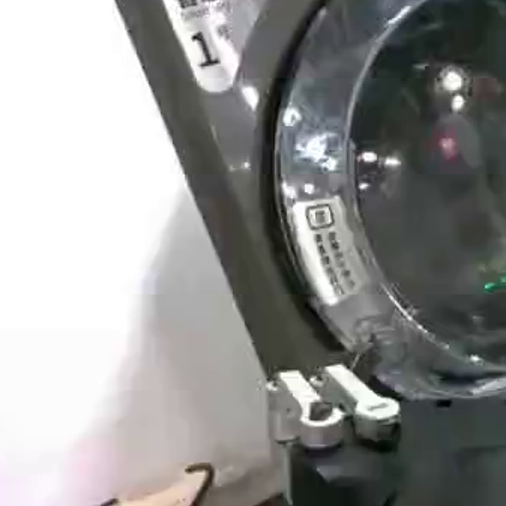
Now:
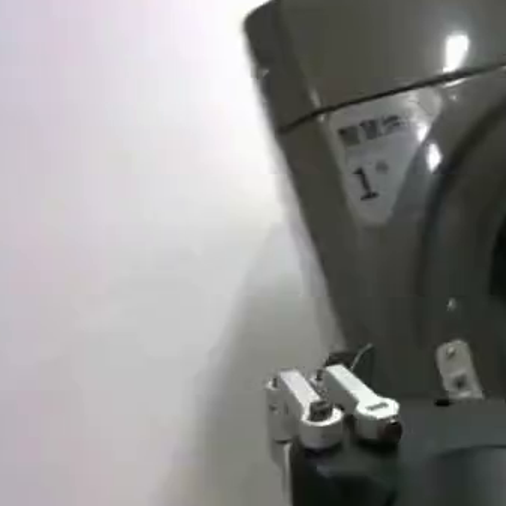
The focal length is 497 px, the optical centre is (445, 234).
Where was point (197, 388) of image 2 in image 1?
[135, 265]
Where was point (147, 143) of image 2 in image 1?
[52, 13]
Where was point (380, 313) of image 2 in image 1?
[227, 181]
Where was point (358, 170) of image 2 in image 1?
[196, 35]
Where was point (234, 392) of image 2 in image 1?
[172, 270]
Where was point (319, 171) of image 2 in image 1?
[157, 36]
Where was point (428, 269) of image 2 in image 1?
[277, 139]
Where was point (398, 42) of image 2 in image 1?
out of view
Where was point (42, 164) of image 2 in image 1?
out of view
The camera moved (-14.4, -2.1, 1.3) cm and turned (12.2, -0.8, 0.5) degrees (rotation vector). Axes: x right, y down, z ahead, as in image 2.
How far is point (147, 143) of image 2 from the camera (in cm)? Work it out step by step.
In image 1: (52, 13)
Lens distortion: small
Corrected for the turn = (52, 13) rotated by (-12.2, 0.8, -0.5) degrees = (87, 135)
Shift in x = 87 - 147 = -60 px
Pixels from centre = 87 - 445 = -358 px
Depth = (focal length * move right - pixels from centre * move ahead) / shift = (497 * (-14.4) - (-358) * 1.3) / (-60) = (-7156.8 - (-465.4)) / (-60) = -6691.4 / (-60) = 111.5 cm
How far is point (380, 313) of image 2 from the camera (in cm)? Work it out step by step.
In image 1: (227, 181)
Lens distortion: small
Corrected for the turn = (227, 181) rotated by (-12.2, 0.8, -0.5) degrees = (235, 289)
Shift in x = 235 - 380 = -145 px
Pixels from centre = 235 - 445 = -210 px
Depth = (focal length * move right - pixels from centre * move ahead) / shift = (497 * (-14.4) - (-210) * 1.3) / (-145) = (-7156.8 - (-273)) / (-145) = -6883.8 / (-145) = 47.5 cm
